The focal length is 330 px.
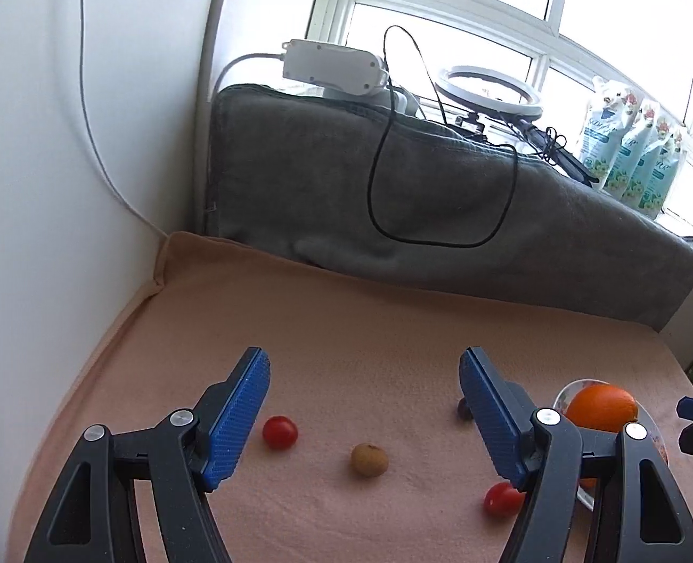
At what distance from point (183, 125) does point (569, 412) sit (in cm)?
48.8

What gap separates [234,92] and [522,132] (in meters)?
0.464

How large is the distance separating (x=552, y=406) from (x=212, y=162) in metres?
0.462

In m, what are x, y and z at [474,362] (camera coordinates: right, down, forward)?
(0.042, 0.028, 0.102)

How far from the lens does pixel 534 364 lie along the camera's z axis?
0.332 metres

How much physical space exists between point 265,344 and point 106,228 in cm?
17.9

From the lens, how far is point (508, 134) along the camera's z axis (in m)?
0.492

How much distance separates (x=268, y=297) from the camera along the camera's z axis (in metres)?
0.346

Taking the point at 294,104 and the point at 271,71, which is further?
the point at 271,71

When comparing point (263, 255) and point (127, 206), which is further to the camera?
point (263, 255)

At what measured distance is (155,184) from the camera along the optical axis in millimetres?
278

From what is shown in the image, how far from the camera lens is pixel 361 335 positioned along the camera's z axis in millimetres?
330

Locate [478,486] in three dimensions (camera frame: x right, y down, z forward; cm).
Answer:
(10.2, 16.5, 20.9)

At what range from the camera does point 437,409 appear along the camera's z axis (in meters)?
0.270

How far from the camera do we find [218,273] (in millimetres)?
350

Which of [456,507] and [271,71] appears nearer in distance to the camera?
[456,507]

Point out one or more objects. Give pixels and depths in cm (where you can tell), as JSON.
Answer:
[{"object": "longan", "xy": [369, 459], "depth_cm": 20.8}, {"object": "ring light", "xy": [489, 90]}, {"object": "white wall", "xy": [25, 178]}]

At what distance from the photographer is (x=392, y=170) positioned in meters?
0.310
